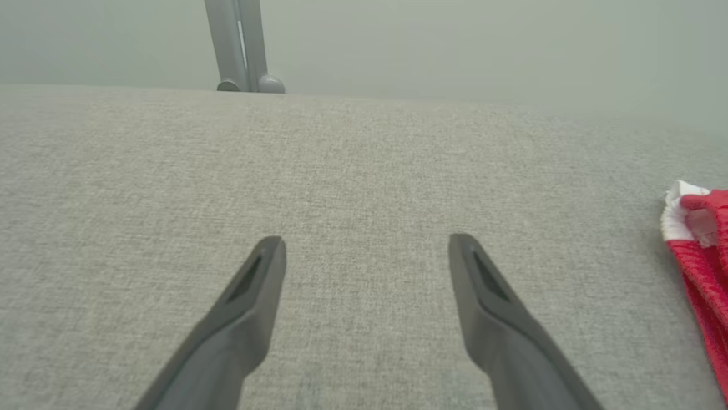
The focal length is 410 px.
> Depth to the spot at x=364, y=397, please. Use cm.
13.6 centimetres
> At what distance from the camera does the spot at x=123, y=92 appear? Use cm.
32.2 centimetres
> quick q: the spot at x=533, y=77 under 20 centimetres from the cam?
no
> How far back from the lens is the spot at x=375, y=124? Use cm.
28.7 centimetres
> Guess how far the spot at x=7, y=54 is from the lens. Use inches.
23.2 inches
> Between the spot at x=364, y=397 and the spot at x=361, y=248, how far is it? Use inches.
2.7 inches
